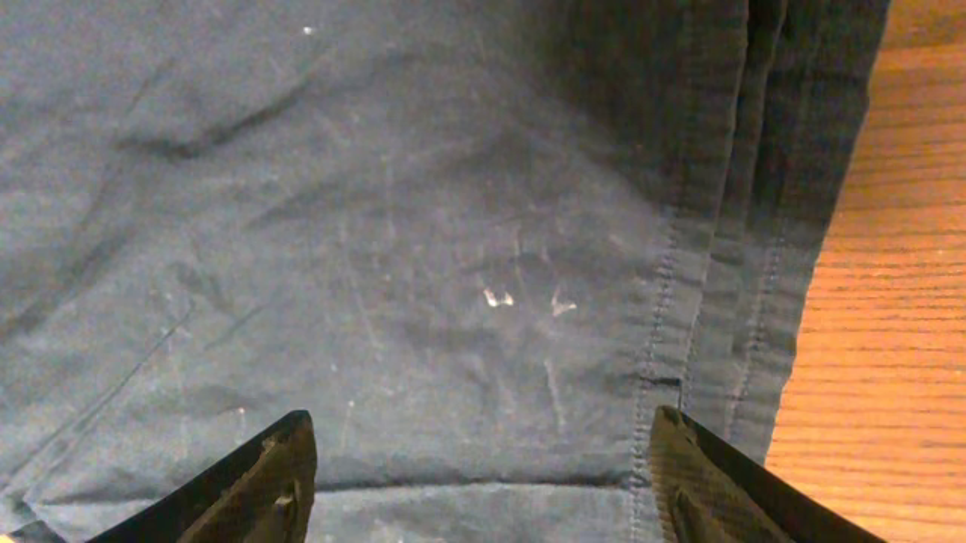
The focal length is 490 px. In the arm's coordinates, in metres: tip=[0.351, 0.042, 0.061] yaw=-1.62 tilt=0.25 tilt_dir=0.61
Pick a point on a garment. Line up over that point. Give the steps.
Garment: pixel (430, 219)
Where the gripper would land: (512, 322)
Offset right in the picture ≈ -0.027 m
Offset up in the picture ≈ 0.035 m
Picture right, in the arm's axes = (cos(yaw), sin(yaw)) = (cos(-1.62), sin(-1.62)) = (-0.049, -0.999)
Picture up, in the arm's axes = (-sin(yaw), cos(yaw)) = (0.999, -0.049)
Move = offset right × picture right + offset up × picture up = -0.027 × (-0.049, -0.999) + 0.035 × (0.999, -0.049) = (0.036, 0.025) m
Goal = tip + move = (0.351, 0.042) + (0.036, 0.025) = (0.387, 0.067) m
Distance to move = √(0.036² + 0.025²) = 0.044 m
Lined up to begin with (within 0.02 m)? 0.044 ≥ 0.02, so no
